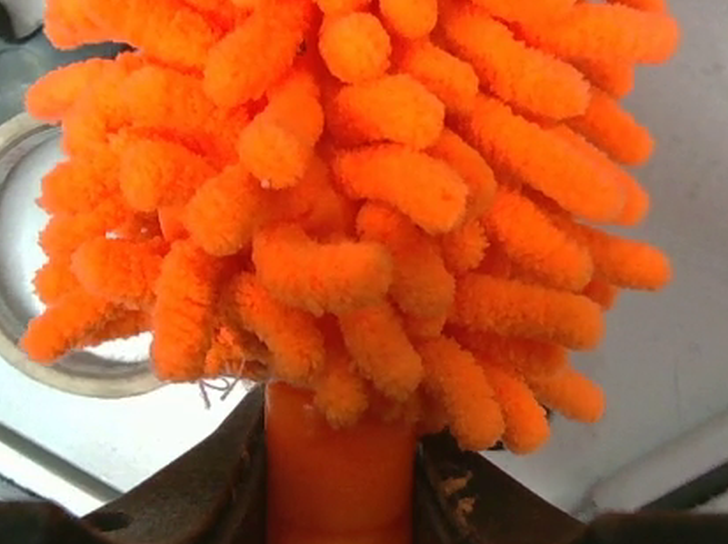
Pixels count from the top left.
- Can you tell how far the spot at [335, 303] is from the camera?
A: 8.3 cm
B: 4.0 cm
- A
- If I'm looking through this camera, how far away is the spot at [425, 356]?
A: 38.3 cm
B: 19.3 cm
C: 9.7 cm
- C
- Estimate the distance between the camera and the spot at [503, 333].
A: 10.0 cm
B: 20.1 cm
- A
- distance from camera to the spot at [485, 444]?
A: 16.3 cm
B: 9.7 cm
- B
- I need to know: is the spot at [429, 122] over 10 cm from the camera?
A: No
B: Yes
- A
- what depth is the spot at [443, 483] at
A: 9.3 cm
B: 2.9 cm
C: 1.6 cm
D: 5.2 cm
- A
